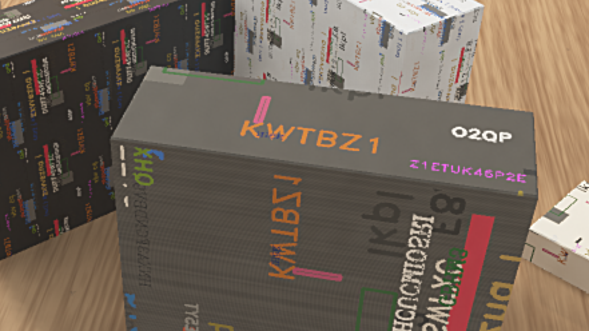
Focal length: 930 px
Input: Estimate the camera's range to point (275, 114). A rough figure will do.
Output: 40 centimetres
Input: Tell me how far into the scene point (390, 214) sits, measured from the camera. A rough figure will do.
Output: 38 centimetres
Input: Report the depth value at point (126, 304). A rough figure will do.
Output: 44 centimetres
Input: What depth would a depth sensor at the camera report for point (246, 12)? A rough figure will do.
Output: 65 centimetres
